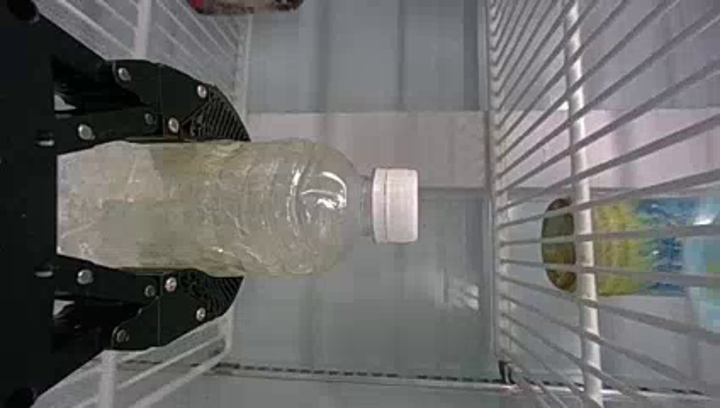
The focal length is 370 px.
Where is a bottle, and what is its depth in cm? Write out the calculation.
Location: (287, 209)
Opposite edges: (237, 141), (237, 274)
Span in pixels = 274 - 141 = 133 px
Actual span ≈ 5.4 cm
Depth = focal length * actual span / span in pixels = 370 * 5.4 / 133 = 15.0 cm
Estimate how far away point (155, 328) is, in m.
0.12
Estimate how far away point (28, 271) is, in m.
0.08
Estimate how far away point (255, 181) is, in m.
0.14
